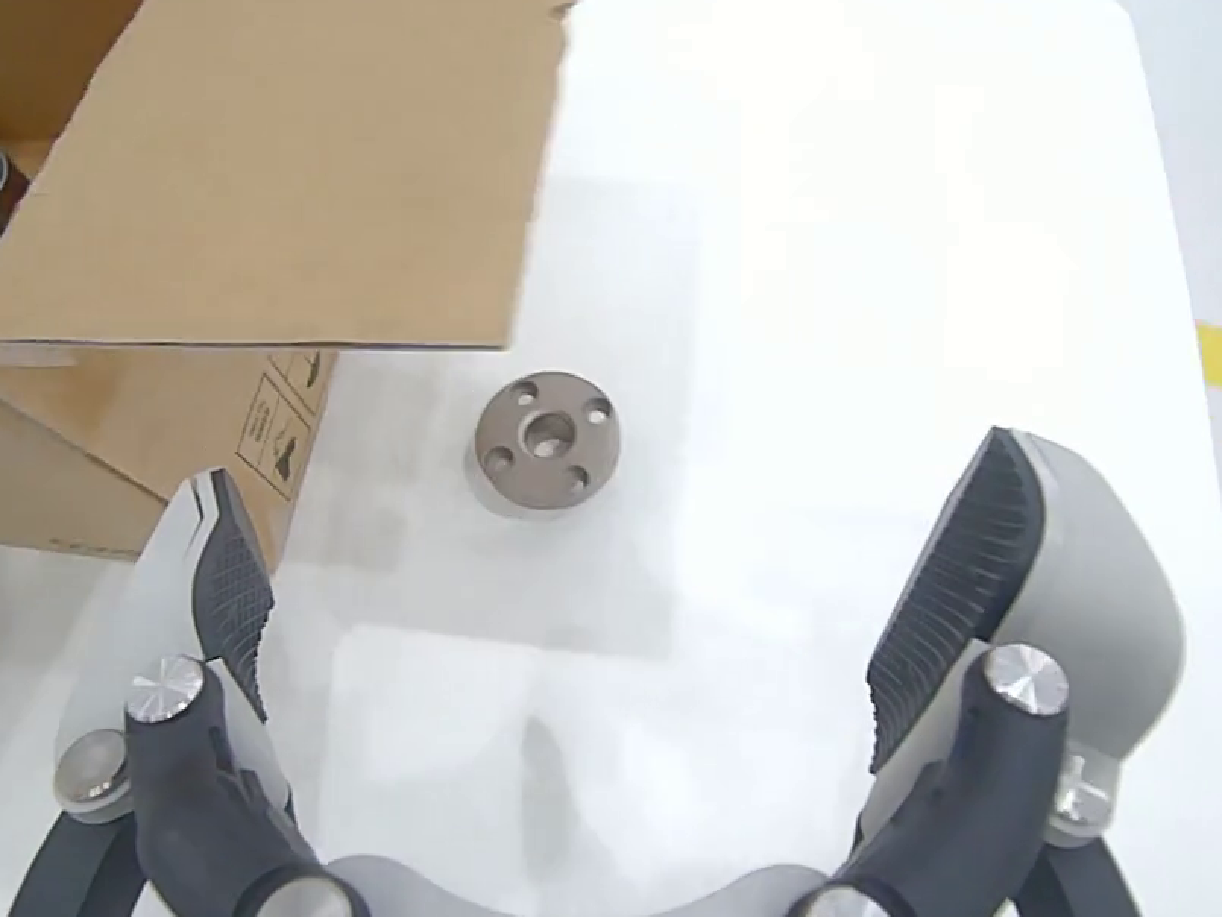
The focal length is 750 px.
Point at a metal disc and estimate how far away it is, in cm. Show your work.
Position in the image: (551, 433)
Endpoints: (474, 441), (618, 441)
Size in the image = 618 − 474 = 144 px
Actual size ≈ 5.5 cm
Depth = focal length × actual size ÷ size in the image = 750 × 5.5 ÷ 144 = 28.6 cm
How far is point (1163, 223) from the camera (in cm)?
33.4
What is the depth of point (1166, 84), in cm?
121.2
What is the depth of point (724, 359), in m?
0.320
